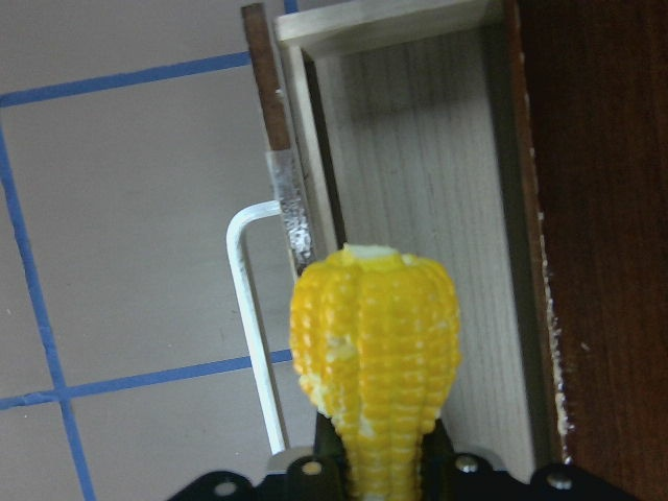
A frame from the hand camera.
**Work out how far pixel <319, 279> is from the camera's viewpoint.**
127 millimetres

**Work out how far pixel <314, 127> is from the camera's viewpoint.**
224 millimetres

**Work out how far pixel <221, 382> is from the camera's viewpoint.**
410 millimetres

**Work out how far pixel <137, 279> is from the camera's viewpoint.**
395 millimetres

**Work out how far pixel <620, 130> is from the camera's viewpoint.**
179 millimetres

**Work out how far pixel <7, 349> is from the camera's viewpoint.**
400 millimetres

